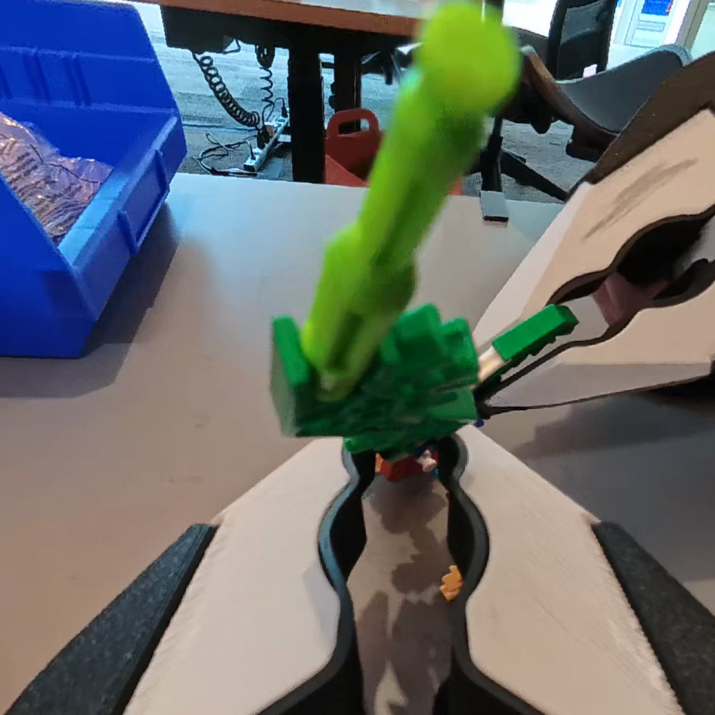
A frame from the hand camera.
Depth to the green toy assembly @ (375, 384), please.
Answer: approx. 8.3 centimeters
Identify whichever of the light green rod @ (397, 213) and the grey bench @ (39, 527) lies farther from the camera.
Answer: the grey bench
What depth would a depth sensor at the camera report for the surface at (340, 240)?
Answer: approx. 6.6 centimeters
